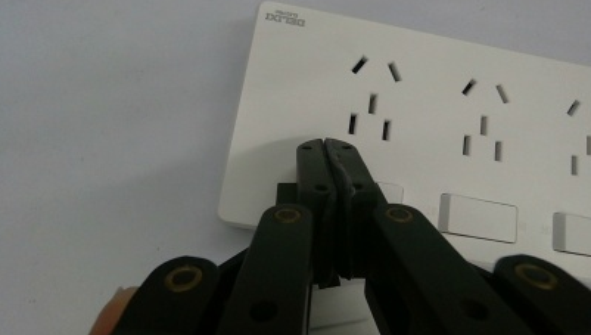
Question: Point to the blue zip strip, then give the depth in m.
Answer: I can't find the blue zip strip in this picture.

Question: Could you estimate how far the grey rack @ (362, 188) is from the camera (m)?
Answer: This photo doesn't show any grey rack.

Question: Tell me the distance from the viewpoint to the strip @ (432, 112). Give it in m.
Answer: Roughly 0.119m

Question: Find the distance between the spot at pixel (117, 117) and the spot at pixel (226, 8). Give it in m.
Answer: Roughly 0.068m

